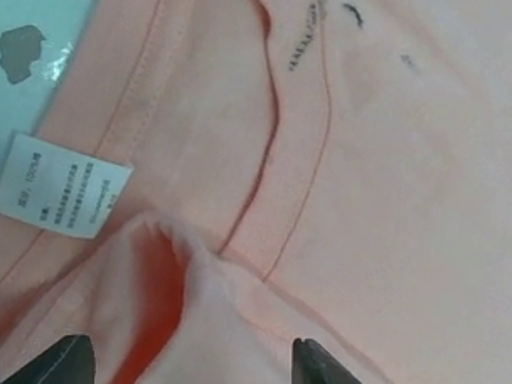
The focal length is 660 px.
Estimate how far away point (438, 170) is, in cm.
25.7
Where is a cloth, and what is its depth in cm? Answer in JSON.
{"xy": [420, 85], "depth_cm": 24.3}
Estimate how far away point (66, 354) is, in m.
0.13
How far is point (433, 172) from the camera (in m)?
0.26
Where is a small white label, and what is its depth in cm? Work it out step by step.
Location: (56, 189)
Edge pixels: (4, 172), (112, 206)
Span in pixels = √((112 - 4)² + (206 - 172)²) = 113 px
Physical span ≈ 3.4 cm
Depth = focal length × physical span / span in pixels = 660 × 3.4 / 113 = 19.9 cm
